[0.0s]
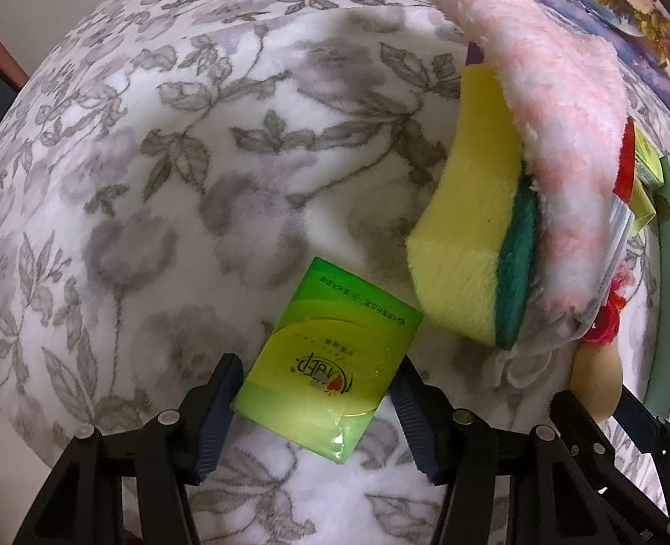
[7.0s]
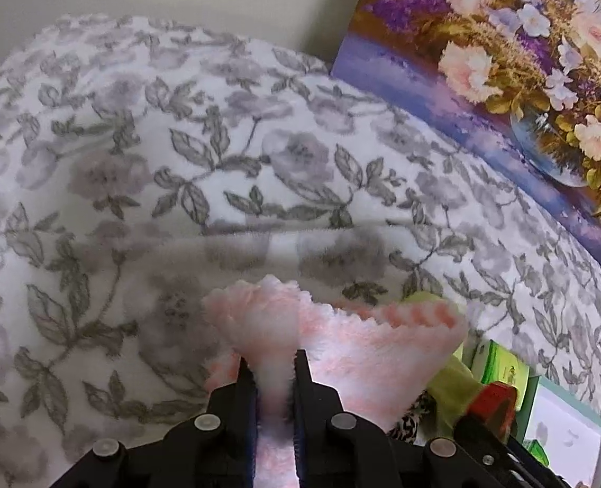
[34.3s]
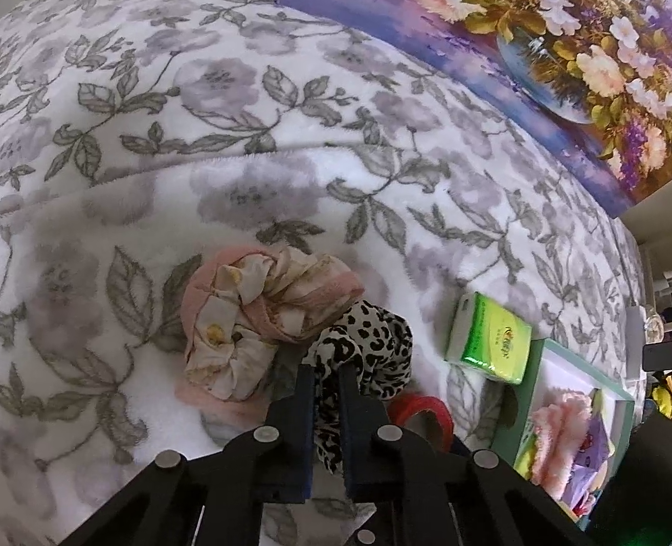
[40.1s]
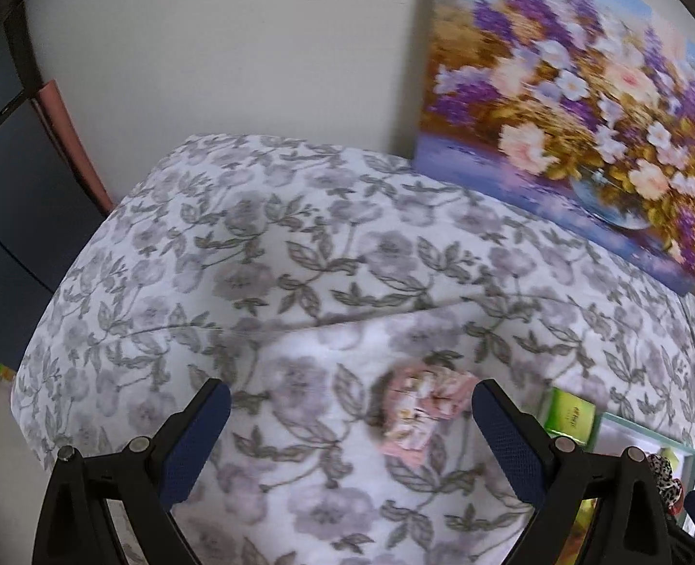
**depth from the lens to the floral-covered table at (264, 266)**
33.9cm

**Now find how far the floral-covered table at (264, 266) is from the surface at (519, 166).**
36.3cm

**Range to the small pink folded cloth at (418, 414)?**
22.7cm

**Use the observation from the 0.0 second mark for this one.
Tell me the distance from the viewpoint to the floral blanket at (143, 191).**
13.8cm

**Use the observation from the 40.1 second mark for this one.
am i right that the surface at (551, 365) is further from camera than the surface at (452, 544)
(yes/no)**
Yes

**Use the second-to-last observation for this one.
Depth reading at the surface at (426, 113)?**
25.3cm

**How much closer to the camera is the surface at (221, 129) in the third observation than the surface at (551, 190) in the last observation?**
15.3cm

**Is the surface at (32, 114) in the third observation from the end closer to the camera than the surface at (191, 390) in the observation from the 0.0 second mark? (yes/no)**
No

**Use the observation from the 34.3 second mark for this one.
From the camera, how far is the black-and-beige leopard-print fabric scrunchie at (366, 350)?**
12.8cm

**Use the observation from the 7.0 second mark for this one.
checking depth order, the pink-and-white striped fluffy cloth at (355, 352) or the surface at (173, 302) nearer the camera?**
The pink-and-white striped fluffy cloth at (355, 352)

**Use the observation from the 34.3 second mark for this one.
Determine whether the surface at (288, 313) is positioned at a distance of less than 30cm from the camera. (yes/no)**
Yes

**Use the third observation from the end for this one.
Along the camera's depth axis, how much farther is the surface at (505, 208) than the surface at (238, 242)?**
13.1cm

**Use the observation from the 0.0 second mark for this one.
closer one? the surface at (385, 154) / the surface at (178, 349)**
The surface at (178, 349)

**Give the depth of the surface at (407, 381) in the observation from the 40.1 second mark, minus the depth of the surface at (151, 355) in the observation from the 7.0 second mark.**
5.7cm

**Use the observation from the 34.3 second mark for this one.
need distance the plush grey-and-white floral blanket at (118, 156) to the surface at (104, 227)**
5.1cm

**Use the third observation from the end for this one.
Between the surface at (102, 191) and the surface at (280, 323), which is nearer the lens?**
The surface at (280, 323)

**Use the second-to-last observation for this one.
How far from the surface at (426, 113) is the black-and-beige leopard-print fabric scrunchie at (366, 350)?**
22.9cm

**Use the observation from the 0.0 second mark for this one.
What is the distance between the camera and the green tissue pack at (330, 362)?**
9.6cm

